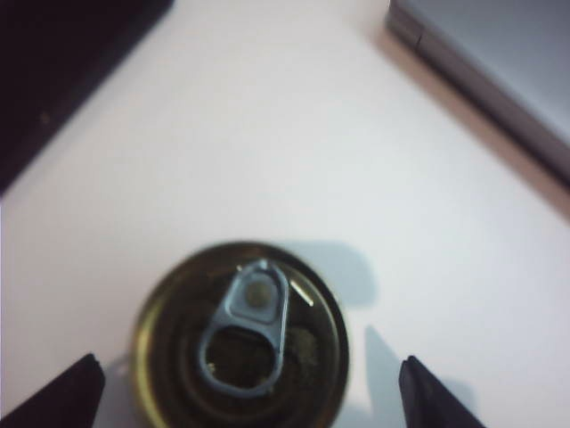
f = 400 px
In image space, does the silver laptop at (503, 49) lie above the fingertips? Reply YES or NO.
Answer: YES.
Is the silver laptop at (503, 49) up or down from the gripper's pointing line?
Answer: In the tool frame, pointing straight at the silver laptop at (503, 49) requires the gripper to move up.
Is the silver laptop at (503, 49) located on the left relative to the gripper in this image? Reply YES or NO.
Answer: NO
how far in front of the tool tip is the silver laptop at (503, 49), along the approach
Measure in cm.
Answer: The approach depth from the fingertips to the silver laptop at (503, 49) is about 13.1 cm.
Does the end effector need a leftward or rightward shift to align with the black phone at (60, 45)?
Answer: To line up with the black phone at (60, 45), the gripper must shift left.
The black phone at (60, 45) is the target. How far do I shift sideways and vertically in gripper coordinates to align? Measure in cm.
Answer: The alignment correction needed for the black phone at (60, 45) in the gripper frame is 11.2 cm left and 4.6 cm up.
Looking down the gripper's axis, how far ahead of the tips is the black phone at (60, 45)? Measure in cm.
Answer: Along the gripper's pointing direction, the black phone at (60, 45) lies ahead of the fingertips by 15.7 cm.
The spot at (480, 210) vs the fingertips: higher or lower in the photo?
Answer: In the photo, the spot at (480, 210) appears higher than the fingertips.
